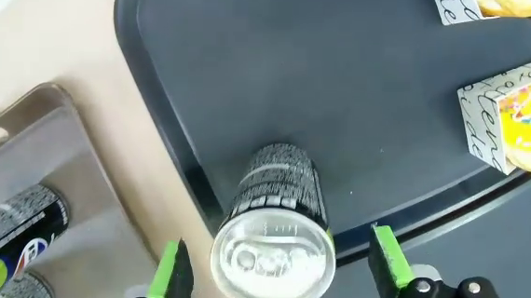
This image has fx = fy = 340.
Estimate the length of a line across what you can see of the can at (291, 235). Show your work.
Physical size ≈ 4.8 cm
Edges: (230, 208), (334, 254)
Size in the image = √((334 - 230)² + (254 - 208)²) = 114 px
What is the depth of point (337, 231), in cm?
25.1
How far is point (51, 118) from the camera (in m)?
0.244
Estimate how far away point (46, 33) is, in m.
0.231
